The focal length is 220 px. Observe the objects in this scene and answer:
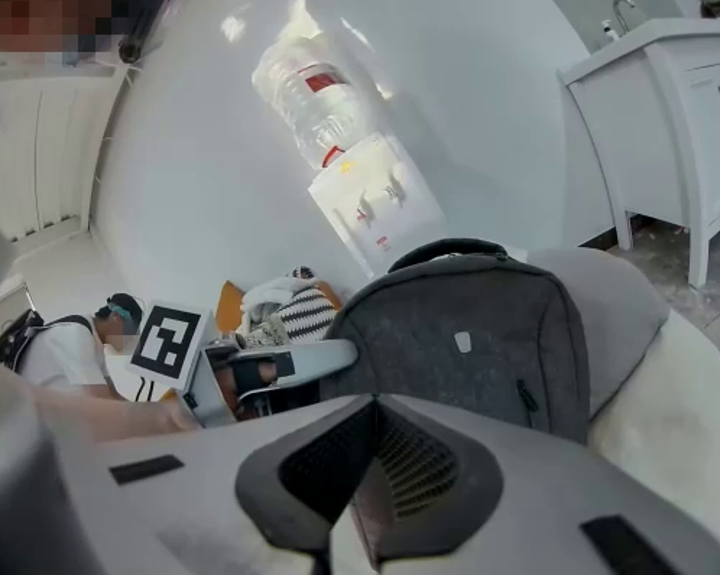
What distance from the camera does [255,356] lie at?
16.0 centimetres

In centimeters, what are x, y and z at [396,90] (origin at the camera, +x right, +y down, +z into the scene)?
(12.6, -76.0, 65.8)

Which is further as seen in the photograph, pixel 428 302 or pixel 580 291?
pixel 580 291

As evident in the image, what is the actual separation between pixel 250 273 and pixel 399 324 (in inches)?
48.52

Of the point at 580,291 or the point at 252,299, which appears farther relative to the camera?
the point at 252,299

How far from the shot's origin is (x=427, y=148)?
73.0cm

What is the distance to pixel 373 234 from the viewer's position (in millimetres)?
652

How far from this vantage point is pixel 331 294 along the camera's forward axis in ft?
3.570

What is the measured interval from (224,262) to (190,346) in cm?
131.9

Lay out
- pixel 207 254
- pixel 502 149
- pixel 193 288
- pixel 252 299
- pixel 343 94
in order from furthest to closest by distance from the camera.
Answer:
pixel 193 288 → pixel 207 254 → pixel 252 299 → pixel 502 149 → pixel 343 94

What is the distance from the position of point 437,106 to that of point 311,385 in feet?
3.147

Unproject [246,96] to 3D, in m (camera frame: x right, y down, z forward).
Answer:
(-0.563, -0.904, 0.786)

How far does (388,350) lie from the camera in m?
0.196

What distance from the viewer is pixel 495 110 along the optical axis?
0.591 m

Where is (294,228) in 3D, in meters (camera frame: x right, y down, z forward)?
(-0.323, -0.283, 1.030)

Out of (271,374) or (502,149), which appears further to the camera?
(502,149)

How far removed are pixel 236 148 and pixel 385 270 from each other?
3.207 ft

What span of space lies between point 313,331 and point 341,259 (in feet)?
1.264

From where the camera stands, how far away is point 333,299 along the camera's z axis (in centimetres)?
106.4

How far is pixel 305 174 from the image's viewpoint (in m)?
0.898

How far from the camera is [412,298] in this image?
0.657ft

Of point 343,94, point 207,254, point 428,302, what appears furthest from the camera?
point 207,254

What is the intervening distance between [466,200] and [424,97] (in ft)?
1.437
